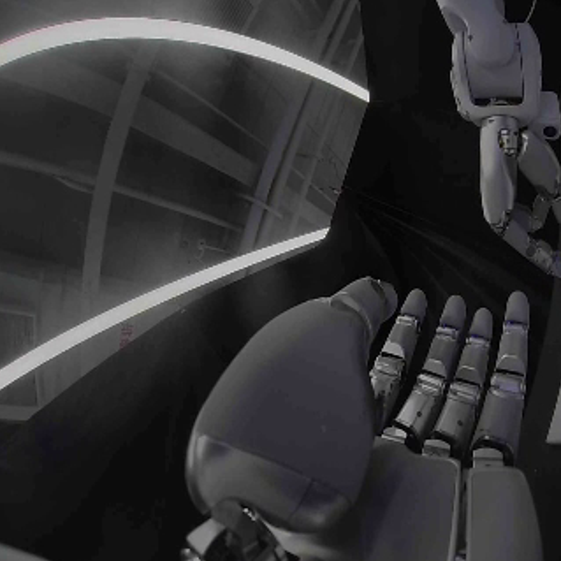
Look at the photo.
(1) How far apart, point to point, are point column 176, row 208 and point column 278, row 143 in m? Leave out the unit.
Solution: 1.20
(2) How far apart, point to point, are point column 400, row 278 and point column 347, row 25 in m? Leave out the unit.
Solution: 2.45
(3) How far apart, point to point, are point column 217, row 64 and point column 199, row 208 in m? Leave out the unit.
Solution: 1.04
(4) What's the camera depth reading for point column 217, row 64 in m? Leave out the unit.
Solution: 1.80
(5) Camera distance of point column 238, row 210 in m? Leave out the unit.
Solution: 2.46
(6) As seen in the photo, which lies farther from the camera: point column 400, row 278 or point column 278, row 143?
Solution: point column 278, row 143
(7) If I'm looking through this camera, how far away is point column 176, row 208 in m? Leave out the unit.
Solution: 2.02
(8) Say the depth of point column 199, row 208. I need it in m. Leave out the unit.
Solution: 2.19
